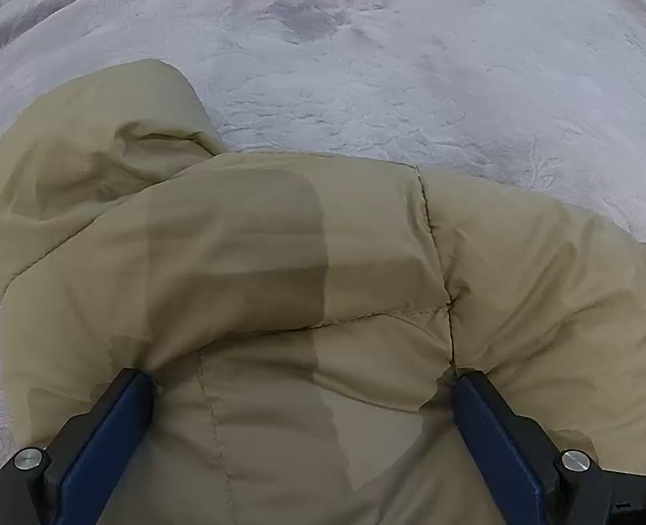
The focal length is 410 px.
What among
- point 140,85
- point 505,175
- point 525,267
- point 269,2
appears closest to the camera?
point 525,267

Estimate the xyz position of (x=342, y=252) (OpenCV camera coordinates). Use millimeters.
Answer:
(5, -3, 112)

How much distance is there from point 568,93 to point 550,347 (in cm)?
27.5

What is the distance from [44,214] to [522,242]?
6.42 inches

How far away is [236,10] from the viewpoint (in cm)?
29.8

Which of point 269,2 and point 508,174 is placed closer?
point 508,174

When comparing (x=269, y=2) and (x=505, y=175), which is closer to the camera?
(x=505, y=175)

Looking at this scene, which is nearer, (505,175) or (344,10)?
(505,175)

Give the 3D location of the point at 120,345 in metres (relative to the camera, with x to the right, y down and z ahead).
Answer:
(-0.058, 0.024, 0.106)

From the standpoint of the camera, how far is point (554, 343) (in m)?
0.112

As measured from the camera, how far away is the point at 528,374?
0.112m

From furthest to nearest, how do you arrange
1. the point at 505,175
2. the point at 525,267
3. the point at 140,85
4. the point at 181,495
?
the point at 505,175
the point at 140,85
the point at 525,267
the point at 181,495

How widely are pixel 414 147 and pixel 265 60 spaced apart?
0.125m

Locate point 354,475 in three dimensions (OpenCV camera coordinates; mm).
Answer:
(9, 56, 98)

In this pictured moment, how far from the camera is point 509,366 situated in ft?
0.378

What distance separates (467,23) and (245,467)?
1.234 ft

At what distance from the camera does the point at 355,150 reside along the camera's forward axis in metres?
0.243

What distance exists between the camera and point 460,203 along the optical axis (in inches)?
5.01

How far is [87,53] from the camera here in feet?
0.900

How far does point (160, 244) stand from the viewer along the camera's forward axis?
10.8 cm

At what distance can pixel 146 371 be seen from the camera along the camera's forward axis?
107 millimetres

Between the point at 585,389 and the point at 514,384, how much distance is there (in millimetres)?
24

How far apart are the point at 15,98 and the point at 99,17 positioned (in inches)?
4.41
